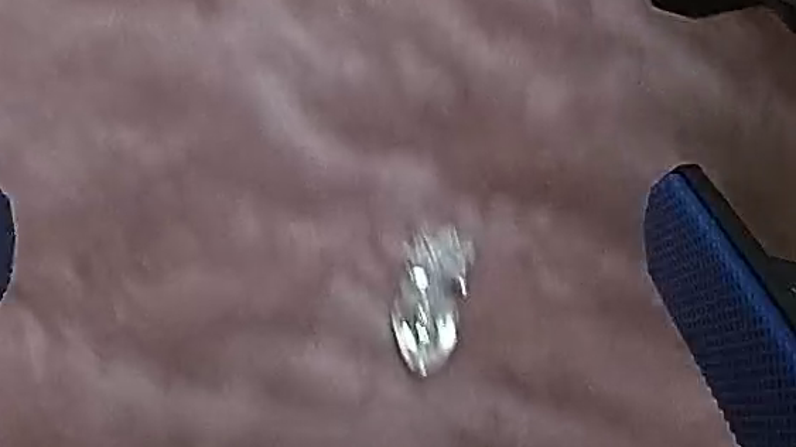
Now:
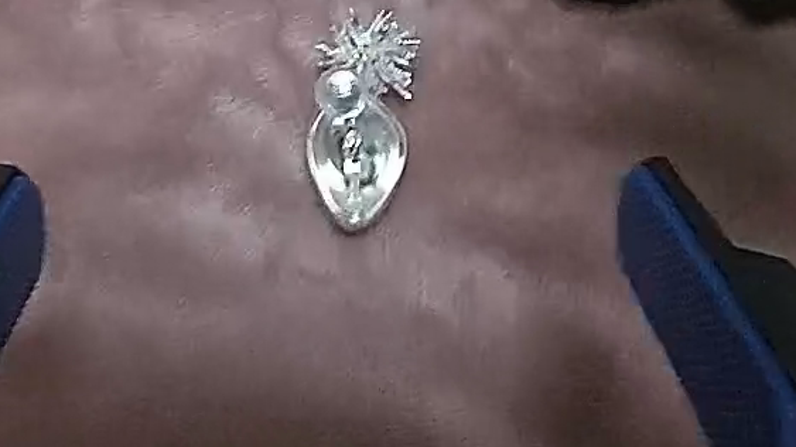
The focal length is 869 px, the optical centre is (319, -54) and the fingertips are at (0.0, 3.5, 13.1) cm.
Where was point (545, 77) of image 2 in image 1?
[559, 277]
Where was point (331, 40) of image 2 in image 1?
[412, 244]
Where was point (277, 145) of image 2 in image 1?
[372, 316]
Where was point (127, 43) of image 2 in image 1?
[271, 240]
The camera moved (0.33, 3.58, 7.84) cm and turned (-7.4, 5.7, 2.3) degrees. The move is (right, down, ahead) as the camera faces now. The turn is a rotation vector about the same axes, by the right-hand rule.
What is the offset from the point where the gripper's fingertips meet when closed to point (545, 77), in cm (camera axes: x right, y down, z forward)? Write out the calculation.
Match in image 1: (559, 277)
Lens distortion: too large to triangulate
Estimated depth ≈ 16.7 cm
Right of the camera ≈ 4.5 cm
Down from the camera ≈ 2.6 cm
Offset = (right, down, depth) − fingertips = (4.5, 2.6, 16.7) − (0.0, 3.5, 13.1) = (4.5, -0.9, 3.6) cm
Would closing now pinch that exact spot? no
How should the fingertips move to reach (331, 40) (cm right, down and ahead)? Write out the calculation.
Match in image 1: (412, 244)
Lens distortion: too large to triangulate
Estimated depth ≈ 17.2 cm
Right of the camera = (x − centre x) × depth / focal length = (331 − 319) × 17.2 / 869 = 0.2 cm
Down from the camera = (y − centre y) × depth / focal length = (40 − (-54)) × 17.2 / 869 = 1.9 cm
Offset = (right, down, depth) − fingertips = (0.2, 1.9, 17.2) − (0.0, 3.5, 13.1) = (0.2, -1.6, 4.1) cm
Would closing now pinch that exact spot? no
